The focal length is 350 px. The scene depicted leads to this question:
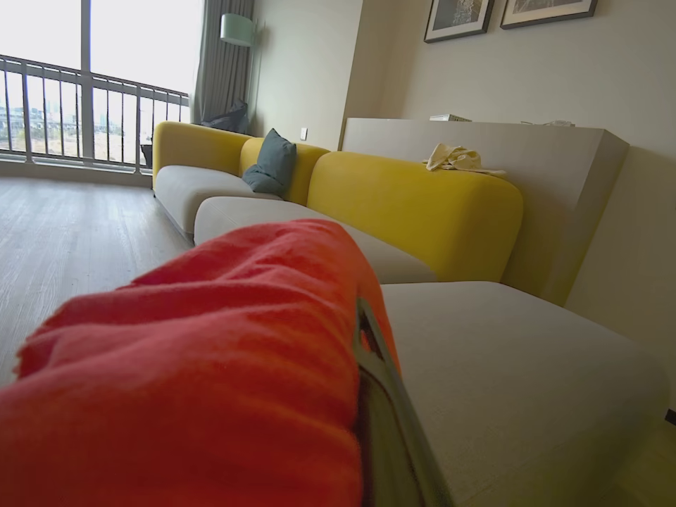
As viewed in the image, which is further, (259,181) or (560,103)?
(259,181)

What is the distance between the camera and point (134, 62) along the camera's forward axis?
3.158 m

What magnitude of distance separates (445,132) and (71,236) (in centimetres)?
191.5

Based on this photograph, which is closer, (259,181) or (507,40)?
(507,40)

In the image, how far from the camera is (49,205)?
221.9 centimetres

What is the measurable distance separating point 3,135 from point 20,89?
1.345 feet

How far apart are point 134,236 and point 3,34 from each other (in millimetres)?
2317

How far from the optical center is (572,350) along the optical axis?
2.179 ft

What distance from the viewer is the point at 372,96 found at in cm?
231.0

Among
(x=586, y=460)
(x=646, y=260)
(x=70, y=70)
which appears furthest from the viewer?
(x=70, y=70)

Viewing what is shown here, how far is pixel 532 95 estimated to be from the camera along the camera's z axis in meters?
1.506

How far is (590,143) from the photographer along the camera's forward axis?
1.076 meters

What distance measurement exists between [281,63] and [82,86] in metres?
1.762

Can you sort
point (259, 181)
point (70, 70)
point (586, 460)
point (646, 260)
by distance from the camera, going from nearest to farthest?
point (586, 460), point (646, 260), point (259, 181), point (70, 70)

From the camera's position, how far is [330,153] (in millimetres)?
1867

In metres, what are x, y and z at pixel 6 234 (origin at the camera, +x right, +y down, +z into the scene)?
(-1.617, -0.091, 1.666)

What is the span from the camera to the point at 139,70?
3195mm

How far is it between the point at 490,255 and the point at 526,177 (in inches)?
12.70

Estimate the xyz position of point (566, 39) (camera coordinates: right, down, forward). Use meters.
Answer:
(0.930, -0.874, 1.389)

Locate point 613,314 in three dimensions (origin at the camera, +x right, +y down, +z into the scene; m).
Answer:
(0.986, 0.219, 1.230)

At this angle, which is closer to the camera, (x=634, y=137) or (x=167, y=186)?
(x=634, y=137)

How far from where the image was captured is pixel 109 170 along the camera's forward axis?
3173 mm

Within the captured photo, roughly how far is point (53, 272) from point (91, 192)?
5.451 feet
